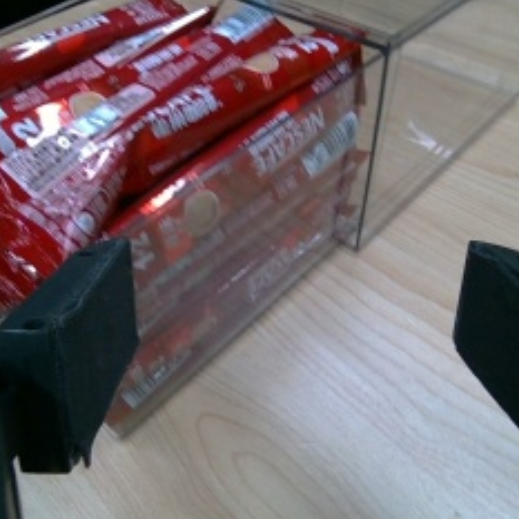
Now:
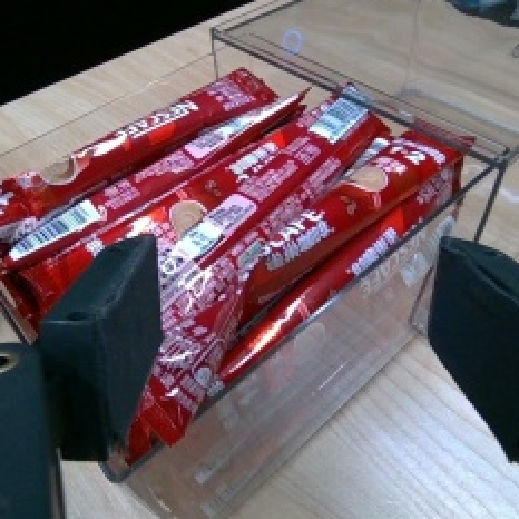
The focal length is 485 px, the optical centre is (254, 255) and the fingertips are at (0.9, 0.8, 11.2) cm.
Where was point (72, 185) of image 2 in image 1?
out of view
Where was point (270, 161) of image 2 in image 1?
[172, 58]
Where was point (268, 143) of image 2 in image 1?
[172, 45]
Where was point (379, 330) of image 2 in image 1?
[289, 223]
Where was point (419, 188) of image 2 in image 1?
[313, 76]
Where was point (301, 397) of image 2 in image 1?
[213, 286]
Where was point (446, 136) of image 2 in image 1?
[340, 28]
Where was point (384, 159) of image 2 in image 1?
[278, 48]
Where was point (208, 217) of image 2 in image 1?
[106, 103]
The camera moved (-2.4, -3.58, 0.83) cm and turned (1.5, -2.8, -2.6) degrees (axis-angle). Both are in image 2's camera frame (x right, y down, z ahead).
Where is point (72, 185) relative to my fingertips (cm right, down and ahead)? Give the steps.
Match in image 1: out of view, so can't triangulate
Depth by eye ~ 17.7 cm
Right of the camera = (x - centre x) * depth / focal length = (72 - 254) * 17.7 / 485 = -6.6 cm
Down from the camera = (y - centre y) * depth / focal length = (185 - 255) * 17.7 / 485 = -2.6 cm
From the fingertips = (right, down, depth) - fingertips = (-6.6, -2.6, 17.7) - (0.9, 0.8, 11.2) = (-7.5, -3.4, 6.5) cm
Between the fingers? no
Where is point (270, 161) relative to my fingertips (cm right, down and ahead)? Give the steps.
Match in image 1: (172, 58)
Lens distortion: small
Without the rotation = (172, 58) rotated by (-1.5, 2.8, 2.6) degrees = (205, 71)
Shift in y = 71 - 161 = -90 px
Pixels from centre = 71 - 255 = -184 px
Depth = (focal length * move down - pixels from centre * move ahead) / shift = (485 * (-3.58) - (-184) * 0.83) / (-90) = (-1736.3 - (-152.72)) / (-90) = -1583.58 / (-90) = 17.6 cm
Right of the camera = (x - centre x) * depth / focal length = (270 - 254) * 17.6 / 485 = 0.6 cm
Down from the camera = (y - centre y) * depth / focal length = (161 - 255) * 17.6 / 485 = -3.4 cm
From the fingertips = (right, down, depth) - fingertips = (0.6, -3.4, 17.6) - (0.9, 0.8, 11.2) = (-0.3, -4.2, 6.4) cm
Between the fingers? no
